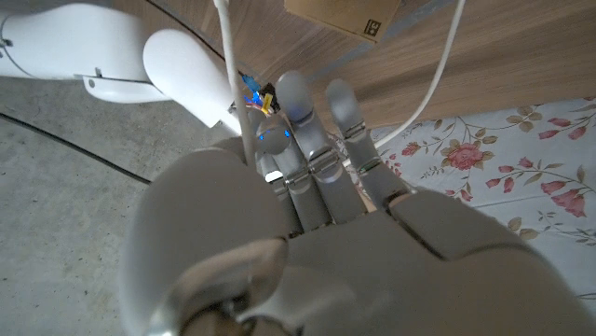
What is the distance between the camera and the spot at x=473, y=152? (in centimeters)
43.0 centimeters
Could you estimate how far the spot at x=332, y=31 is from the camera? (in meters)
0.389 meters
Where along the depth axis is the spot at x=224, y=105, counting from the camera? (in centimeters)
27.0 centimeters
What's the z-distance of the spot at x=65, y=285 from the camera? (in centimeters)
57.6 centimeters
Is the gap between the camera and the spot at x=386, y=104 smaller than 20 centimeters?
no
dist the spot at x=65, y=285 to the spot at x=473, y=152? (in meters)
1.067 meters
